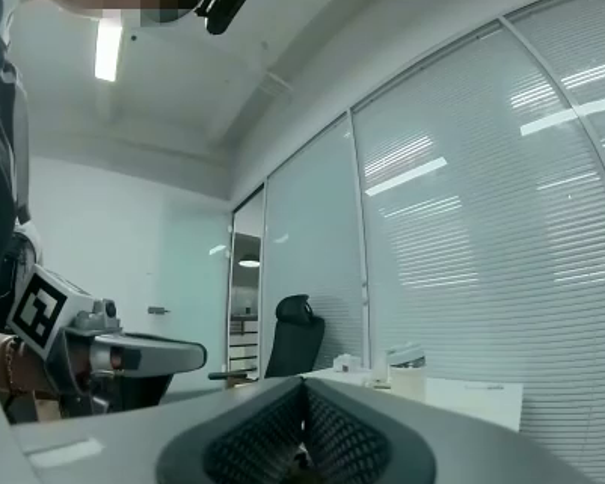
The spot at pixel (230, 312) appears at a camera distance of 260 centimetres.
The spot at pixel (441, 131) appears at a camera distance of 97 centimetres.
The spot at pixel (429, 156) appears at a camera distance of 100 centimetres.
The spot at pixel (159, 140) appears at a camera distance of 262 centimetres.
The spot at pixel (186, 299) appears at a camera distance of 235 centimetres.
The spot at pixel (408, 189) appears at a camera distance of 107 centimetres.
